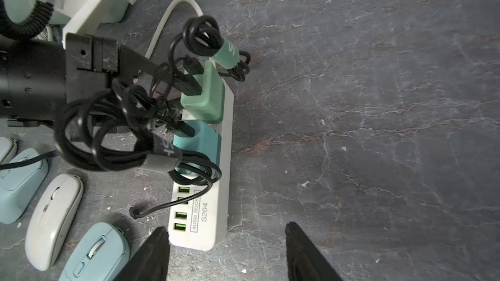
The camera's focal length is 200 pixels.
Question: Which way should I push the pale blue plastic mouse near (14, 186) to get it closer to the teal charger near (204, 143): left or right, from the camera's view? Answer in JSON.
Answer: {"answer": "right"}

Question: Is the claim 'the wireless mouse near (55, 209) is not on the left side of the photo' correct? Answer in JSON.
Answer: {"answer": "no"}

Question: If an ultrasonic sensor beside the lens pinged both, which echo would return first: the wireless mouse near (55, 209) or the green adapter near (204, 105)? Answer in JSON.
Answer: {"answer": "the green adapter"}

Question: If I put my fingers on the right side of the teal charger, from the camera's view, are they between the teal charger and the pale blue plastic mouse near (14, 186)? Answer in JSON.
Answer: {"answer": "no"}

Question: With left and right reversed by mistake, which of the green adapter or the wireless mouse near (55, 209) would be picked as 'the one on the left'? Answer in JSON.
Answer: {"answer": "the green adapter"}

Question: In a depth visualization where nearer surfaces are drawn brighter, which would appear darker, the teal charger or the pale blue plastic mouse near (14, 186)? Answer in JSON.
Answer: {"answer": "the pale blue plastic mouse"}

